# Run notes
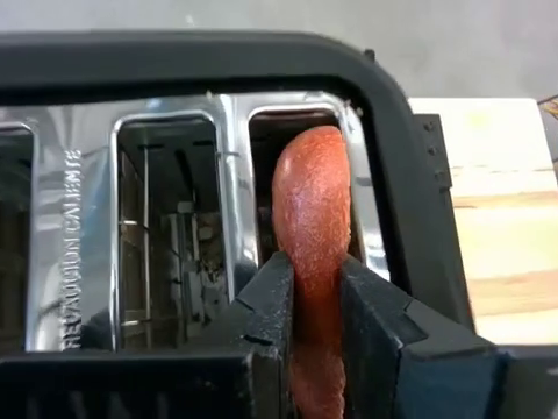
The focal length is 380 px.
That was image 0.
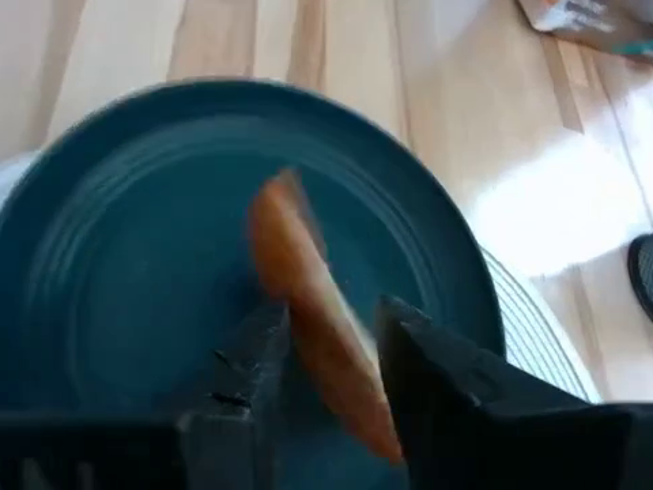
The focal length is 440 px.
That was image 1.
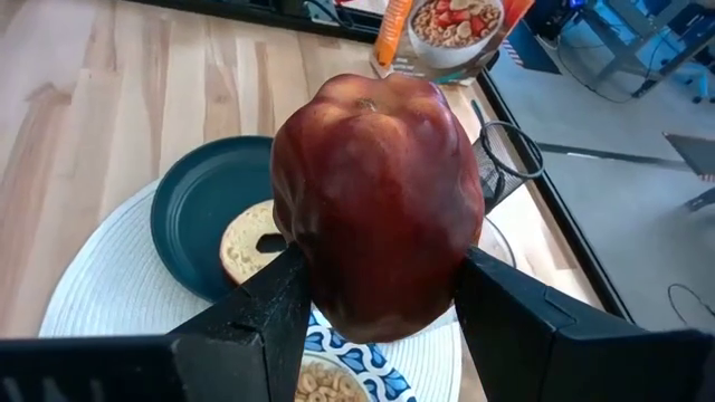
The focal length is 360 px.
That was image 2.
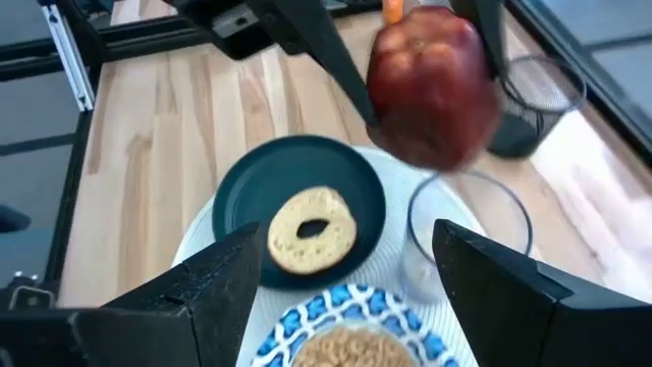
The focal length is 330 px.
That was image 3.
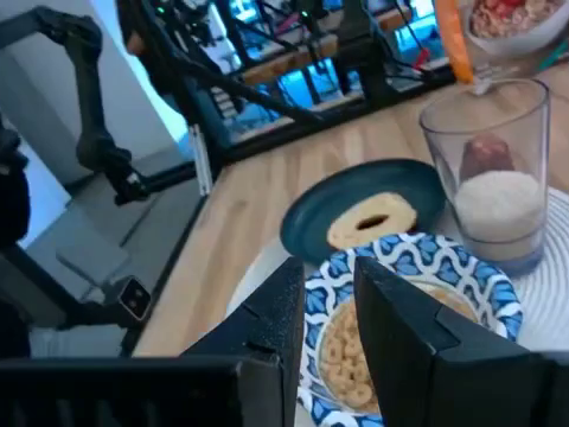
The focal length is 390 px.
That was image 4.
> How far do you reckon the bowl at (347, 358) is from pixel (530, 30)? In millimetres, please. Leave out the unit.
582
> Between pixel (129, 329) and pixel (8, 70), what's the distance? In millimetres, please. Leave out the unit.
4699
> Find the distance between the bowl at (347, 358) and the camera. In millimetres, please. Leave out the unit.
299
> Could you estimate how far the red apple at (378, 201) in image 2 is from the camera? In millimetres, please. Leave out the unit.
80
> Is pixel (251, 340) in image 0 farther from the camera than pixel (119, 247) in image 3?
no
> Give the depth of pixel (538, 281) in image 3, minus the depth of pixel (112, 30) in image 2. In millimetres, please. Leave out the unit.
-398
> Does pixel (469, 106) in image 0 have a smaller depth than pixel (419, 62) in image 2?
yes
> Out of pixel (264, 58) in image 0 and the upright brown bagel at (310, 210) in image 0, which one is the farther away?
pixel (264, 58) in image 0
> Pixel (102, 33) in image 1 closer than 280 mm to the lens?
yes
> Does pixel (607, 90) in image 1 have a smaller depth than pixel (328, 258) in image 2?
no
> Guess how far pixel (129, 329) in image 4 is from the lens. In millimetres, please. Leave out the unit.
465
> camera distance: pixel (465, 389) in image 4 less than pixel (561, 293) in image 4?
yes
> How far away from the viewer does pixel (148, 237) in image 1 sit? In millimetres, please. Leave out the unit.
165
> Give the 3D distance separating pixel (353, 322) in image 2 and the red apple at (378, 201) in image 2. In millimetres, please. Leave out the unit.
34
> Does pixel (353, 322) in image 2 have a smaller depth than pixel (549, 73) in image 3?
yes
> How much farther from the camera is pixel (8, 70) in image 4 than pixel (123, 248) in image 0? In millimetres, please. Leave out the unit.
3918
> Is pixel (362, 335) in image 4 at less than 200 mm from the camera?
yes
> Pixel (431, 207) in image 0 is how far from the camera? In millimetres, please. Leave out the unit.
129
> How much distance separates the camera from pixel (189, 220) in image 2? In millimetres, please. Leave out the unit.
345
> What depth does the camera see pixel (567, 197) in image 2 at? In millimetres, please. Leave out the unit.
2013
